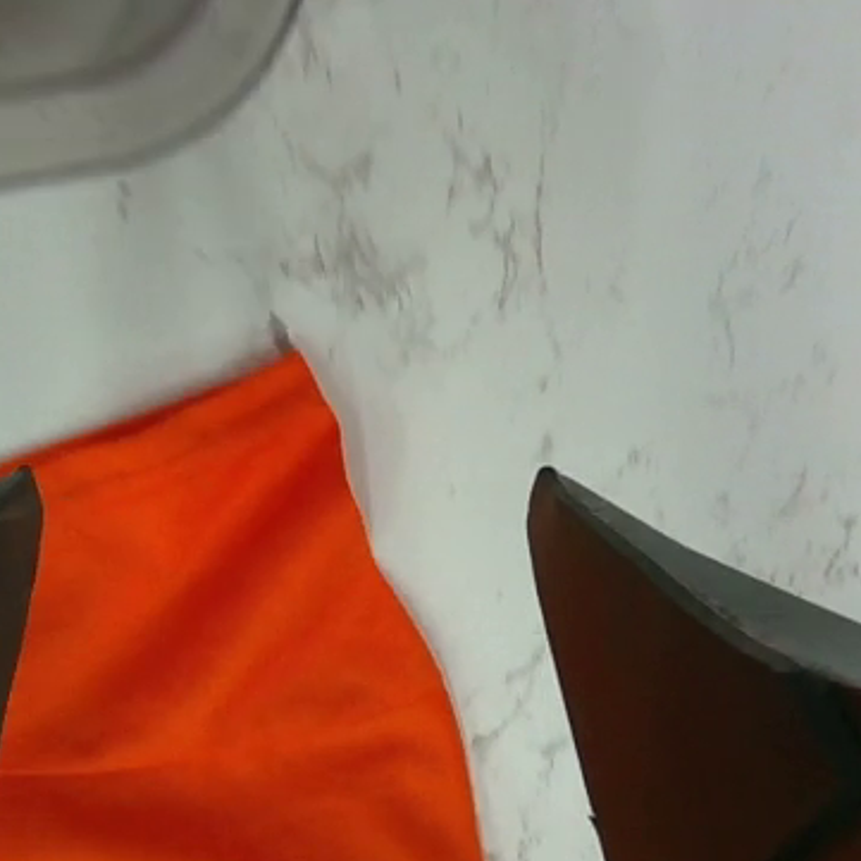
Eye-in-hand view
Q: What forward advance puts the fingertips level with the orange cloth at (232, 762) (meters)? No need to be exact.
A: 0.01 m
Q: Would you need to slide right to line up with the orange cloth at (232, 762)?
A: nope
